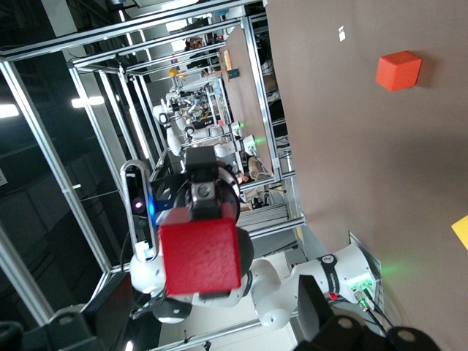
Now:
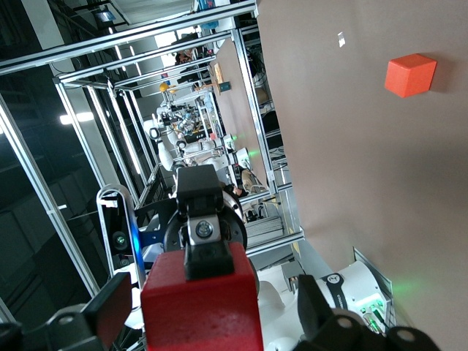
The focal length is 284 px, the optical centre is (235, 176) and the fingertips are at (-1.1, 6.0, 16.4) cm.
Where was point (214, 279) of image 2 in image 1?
[210, 221]
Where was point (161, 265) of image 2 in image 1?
[173, 214]
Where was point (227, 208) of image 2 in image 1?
[223, 181]
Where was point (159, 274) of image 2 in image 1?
[171, 218]
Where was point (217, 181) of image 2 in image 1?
[215, 158]
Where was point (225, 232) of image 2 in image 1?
[219, 194]
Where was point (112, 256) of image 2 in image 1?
[133, 217]
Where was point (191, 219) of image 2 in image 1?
[194, 184]
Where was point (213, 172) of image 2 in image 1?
[212, 151]
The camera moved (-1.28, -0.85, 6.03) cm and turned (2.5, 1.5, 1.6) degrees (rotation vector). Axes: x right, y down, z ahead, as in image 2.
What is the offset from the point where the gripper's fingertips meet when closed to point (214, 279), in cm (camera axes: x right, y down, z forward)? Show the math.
Same point in image 1: (210, 221)
Lens distortion: small
Without the rotation = (210, 221) rotated by (-2.5, -1.5, -1.6) degrees = (204, 235)
Parallax in y = 235 - 279 = -44 px
Pixels from centre = 235 - 176 = 59 px
Depth = (focal length * move down - pixels from centre * move ahead) / parallax = (284 * (-0.85) - 59 * 6.03) / (-44) = (-241.4 - 355.77) / (-44) = -597.17 / (-44) = 13.6 cm
Right of the camera = (x - centre x) * depth / focal length = (214 - 235) * 13.6 / 284 = -1.0 cm
Down from the camera = (y - centre y) * depth / focal length = (279 - 176) * 13.6 / 284 = 4.9 cm
Offset = (right, down, depth) - fingertips = (-1.0, 4.9, 13.6) - (-1.1, 6.0, 16.4) = (0.1, -1.1, -2.8) cm
Would closing now pinch that exact spot? maybe
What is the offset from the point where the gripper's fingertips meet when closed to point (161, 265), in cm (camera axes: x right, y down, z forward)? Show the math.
Same point in image 1: (173, 214)
Lens distortion: small
Without the rotation = (173, 214) rotated by (-2.5, -1.5, -1.6) degrees = (166, 229)
Parallax in y = 229 - 265 = -36 px
Pixels from centre = 229 - 176 = 53 px
Depth = (focal length * move down - pixels from centre * move ahead) / parallax = (284 * (-0.85) - 53 * 6.03) / (-36) = (-241.4 - 319.59) / (-36) = -560.99 / (-36) = 15.6 cm
Right of the camera = (x - centre x) * depth / focal length = (161 - 235) * 15.6 / 284 = -4.1 cm
Down from the camera = (y - centre y) * depth / focal length = (265 - 176) * 15.6 / 284 = 4.9 cm
Offset = (right, down, depth) - fingertips = (-4.1, 4.9, 15.6) - (-1.1, 6.0, 16.4) = (-3.0, -1.1, -0.8) cm
Would closing now pinch that exact spot? maybe
